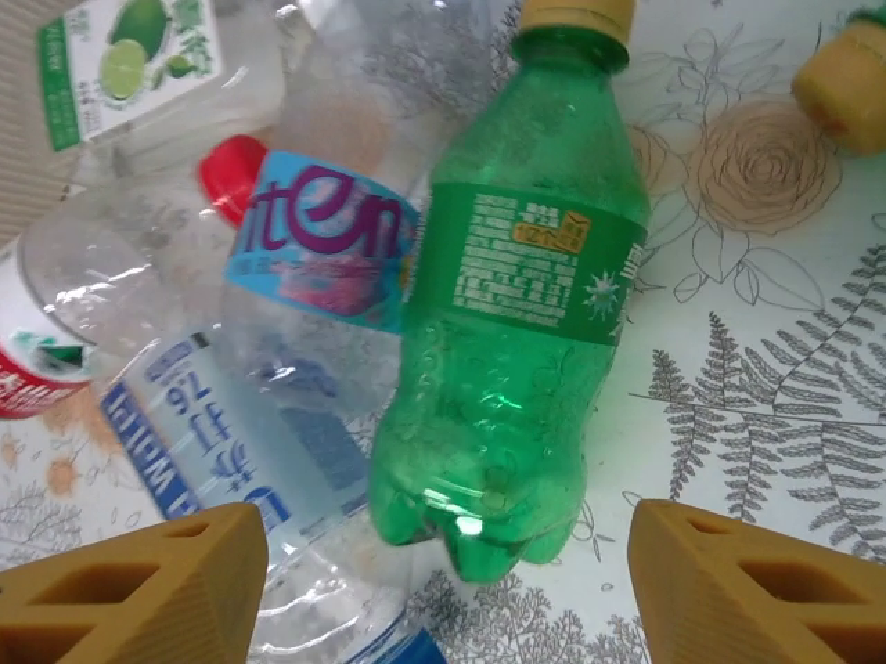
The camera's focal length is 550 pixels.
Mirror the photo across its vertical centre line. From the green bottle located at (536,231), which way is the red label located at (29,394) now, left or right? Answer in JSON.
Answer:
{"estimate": "right"}
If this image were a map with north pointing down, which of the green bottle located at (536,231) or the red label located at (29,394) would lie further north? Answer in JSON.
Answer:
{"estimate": "the red label"}
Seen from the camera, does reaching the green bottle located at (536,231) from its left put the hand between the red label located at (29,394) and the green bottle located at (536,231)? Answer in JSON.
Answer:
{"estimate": "yes"}
